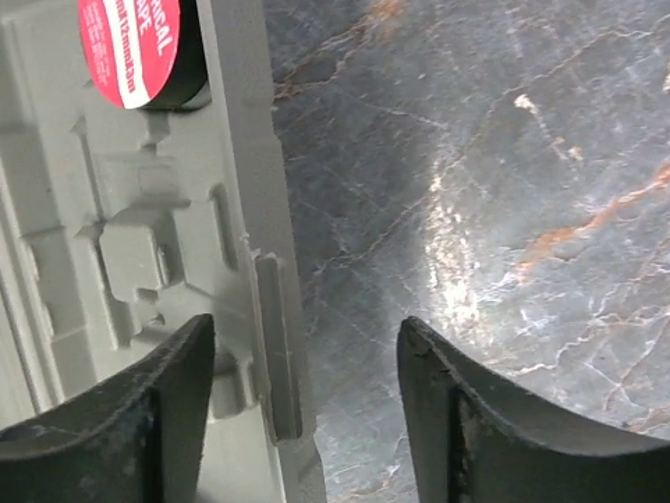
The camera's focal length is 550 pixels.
point [467, 146] observed depth: 19.1 cm
Euclidean point [36, 410]–point [442, 442]: 17.8 cm
measured depth of point [244, 109]: 11.9 cm
lens-to-point [495, 354] distance: 21.0 cm
farther from lens, point [442, 442] or point [36, 410]: Point [36, 410]
